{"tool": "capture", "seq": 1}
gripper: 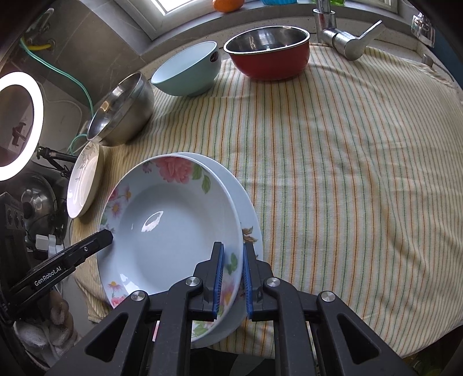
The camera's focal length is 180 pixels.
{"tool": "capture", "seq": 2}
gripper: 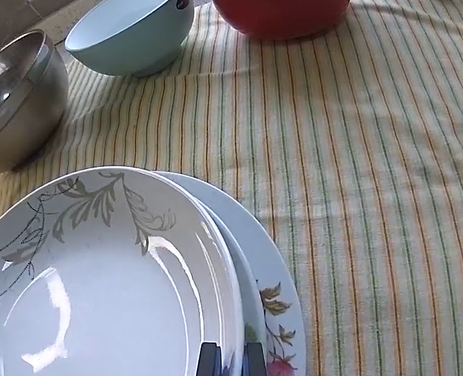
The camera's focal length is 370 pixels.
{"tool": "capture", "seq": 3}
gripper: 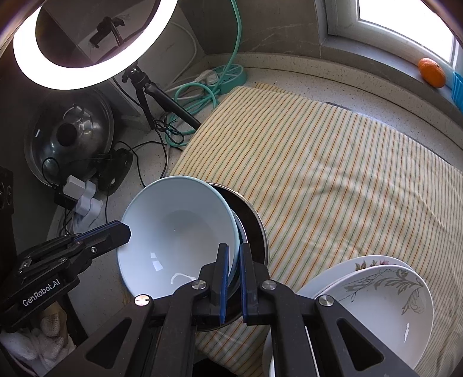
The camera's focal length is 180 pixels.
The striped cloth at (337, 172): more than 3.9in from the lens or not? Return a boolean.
True
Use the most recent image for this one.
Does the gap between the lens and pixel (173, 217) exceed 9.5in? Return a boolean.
False
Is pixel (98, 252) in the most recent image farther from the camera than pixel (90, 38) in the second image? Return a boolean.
False
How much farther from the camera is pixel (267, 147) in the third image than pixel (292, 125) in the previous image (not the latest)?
1.6in.
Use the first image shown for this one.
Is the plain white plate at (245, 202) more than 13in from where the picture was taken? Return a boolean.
False
